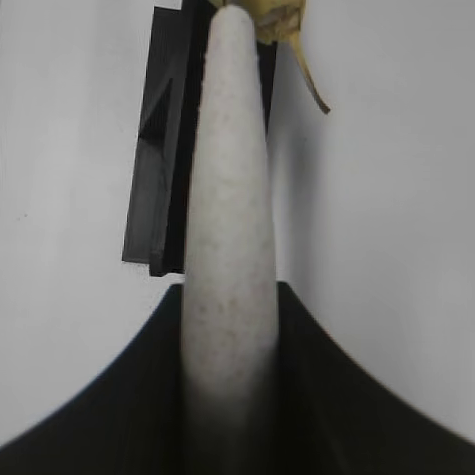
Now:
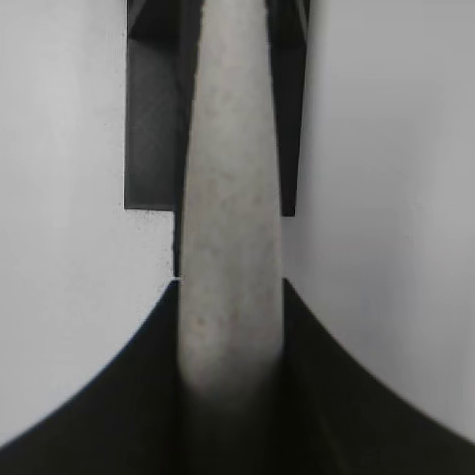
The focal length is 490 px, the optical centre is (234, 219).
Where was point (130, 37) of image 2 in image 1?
[140, 137]
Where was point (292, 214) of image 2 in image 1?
hidden
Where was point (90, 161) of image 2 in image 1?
[100, 224]
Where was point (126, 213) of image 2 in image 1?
[123, 265]
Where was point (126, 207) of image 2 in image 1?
[123, 260]
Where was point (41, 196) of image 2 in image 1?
[60, 248]
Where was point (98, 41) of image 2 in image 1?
[117, 139]
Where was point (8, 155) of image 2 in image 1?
[40, 216]
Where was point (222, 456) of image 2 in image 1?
moved
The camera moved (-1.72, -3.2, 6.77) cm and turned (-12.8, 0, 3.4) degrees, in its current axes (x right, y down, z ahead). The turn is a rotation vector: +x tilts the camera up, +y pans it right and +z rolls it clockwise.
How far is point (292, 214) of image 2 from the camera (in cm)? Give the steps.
In image 1: hidden, so can't triangulate
Depth ≈ 23.4 cm
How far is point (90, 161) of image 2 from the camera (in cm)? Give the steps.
In image 1: (100, 224)
Lens distortion: small
Corrected for the turn = (100, 224) rotated by (12.8, 0, -3.4) degrees = (94, 121)
Parallax in y = 121 − 161 = -40 px
Pixels from centre = 121 − 219 = -98 px
Depth = (focal length × move down − pixels from centre × move ahead) / parallax = (490 × (-3.2) − (-98) × 6.77) / (-40) = (-1568 − (-663.46)) / (-40) = -904.54 / (-40) = 22.6 cm
